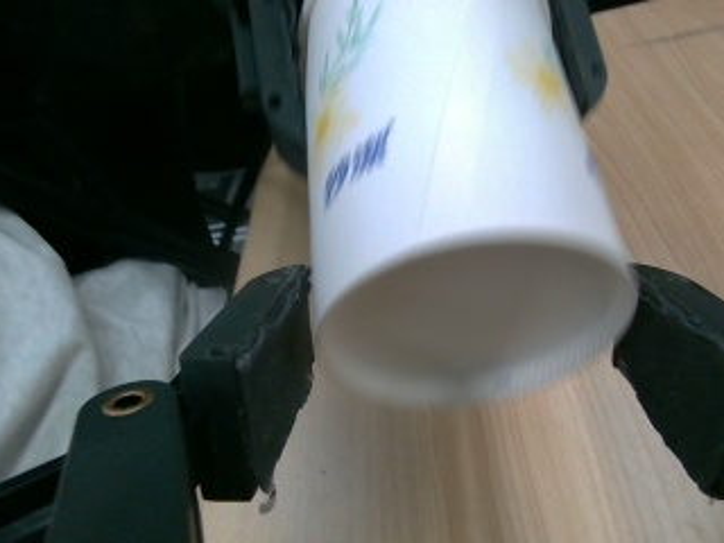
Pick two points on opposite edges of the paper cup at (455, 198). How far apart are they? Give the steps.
Physical size: about 5.5 cm
Edges: (310, 205), (601, 193)
Apparent size = sqrt((601 - 310)^2 + (205 - 193)^2) = 291 px
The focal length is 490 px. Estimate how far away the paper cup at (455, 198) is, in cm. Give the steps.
Distance = focal length * physical size / apparent size = 490 * 5.5 / 291 = 9.3 cm
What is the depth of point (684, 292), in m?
0.082
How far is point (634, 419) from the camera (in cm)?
20.9
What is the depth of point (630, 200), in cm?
29.2
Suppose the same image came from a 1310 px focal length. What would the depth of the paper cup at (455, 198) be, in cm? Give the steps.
Distance = focal length * physical size / apparent size = 1310 * 5.5 / 291 = 24.8 cm
